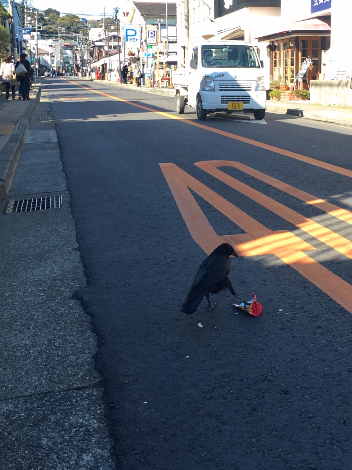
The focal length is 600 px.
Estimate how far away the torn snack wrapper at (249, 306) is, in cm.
363.9
